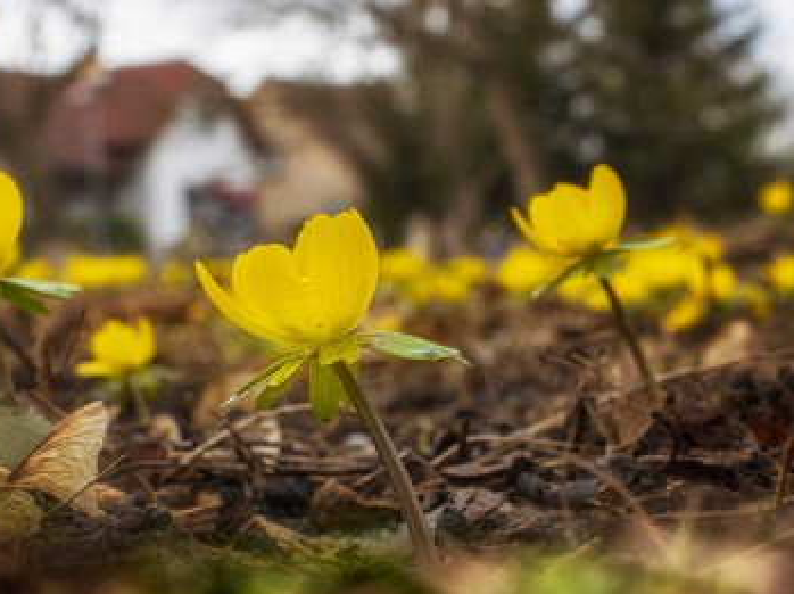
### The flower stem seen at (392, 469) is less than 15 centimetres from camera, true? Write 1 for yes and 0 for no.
0

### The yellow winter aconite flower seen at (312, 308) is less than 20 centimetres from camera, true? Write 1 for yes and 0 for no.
0

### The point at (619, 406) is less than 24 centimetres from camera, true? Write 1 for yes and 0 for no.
0

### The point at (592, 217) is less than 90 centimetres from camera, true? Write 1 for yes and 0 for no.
1

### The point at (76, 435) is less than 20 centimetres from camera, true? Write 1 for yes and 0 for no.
0

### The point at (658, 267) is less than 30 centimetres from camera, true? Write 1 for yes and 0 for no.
0

